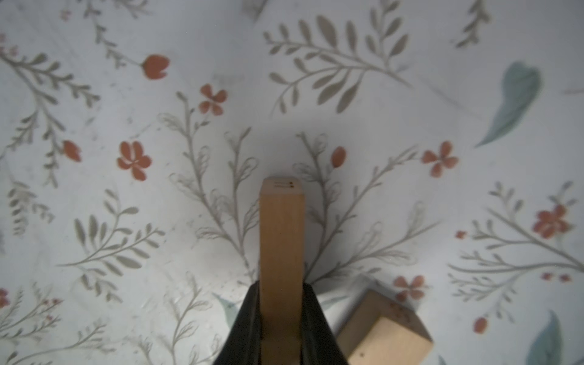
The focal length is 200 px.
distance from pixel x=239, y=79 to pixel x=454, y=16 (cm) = 7.9
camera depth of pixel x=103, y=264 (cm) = 10.8
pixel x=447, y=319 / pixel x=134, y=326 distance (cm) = 16.2
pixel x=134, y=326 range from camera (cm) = 11.5
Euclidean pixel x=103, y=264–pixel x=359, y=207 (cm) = 13.3
